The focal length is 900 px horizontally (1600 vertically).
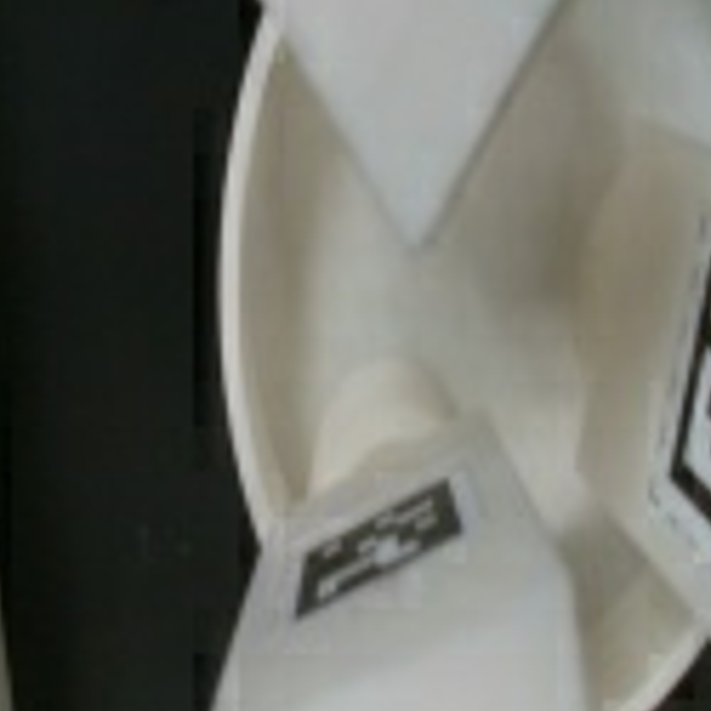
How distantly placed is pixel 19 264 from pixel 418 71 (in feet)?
0.39

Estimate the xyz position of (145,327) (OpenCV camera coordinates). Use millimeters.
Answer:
(-43, -3, 182)

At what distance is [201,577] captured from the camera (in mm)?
190

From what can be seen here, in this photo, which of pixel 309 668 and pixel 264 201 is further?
pixel 264 201

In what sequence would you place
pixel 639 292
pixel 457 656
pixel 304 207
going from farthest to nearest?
pixel 304 207
pixel 639 292
pixel 457 656

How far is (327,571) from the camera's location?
0.11 m

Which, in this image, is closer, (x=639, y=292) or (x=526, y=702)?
(x=526, y=702)

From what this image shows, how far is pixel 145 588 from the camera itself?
19.0cm

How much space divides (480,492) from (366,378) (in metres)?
0.07

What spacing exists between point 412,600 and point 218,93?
0.10 metres

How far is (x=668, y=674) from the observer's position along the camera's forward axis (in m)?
0.16

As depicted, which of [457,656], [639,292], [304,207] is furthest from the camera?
[304,207]

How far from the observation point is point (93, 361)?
0.18 meters

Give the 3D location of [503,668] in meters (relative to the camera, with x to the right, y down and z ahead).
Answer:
(0.013, 0.016, 0.079)

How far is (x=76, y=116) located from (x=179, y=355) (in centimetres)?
3.3

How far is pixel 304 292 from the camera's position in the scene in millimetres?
174

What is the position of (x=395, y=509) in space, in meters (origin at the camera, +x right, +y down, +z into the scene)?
(0.005, 0.011, 0.117)

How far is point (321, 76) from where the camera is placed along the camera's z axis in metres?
0.09

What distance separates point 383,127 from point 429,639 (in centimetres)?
2.8

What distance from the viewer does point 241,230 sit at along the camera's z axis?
151mm

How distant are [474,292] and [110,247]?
0.07 metres

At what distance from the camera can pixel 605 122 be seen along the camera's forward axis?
0.17m
